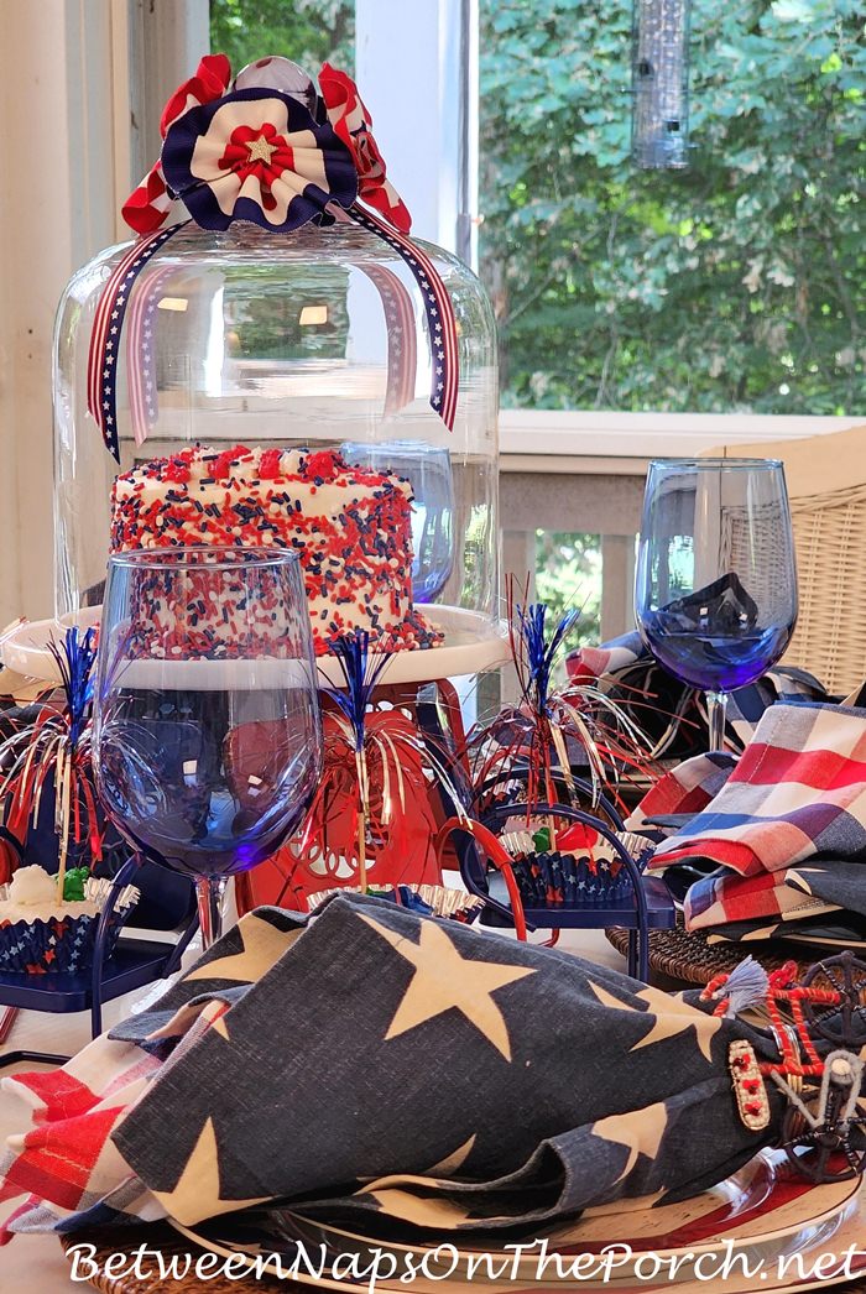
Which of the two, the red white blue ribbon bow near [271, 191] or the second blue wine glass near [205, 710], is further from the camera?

I'd go with the red white blue ribbon bow.

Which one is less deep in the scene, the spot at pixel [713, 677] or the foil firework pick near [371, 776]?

The foil firework pick near [371, 776] is closer to the camera.

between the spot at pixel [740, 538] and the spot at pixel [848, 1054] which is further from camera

The farther one is the spot at pixel [740, 538].

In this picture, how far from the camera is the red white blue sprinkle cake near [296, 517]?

Roughly 4.4 feet from the viewpoint.

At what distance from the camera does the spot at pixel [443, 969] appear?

I'd say 3.1 feet.

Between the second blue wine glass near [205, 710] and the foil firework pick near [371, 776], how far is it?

Looks like 0.5 feet.

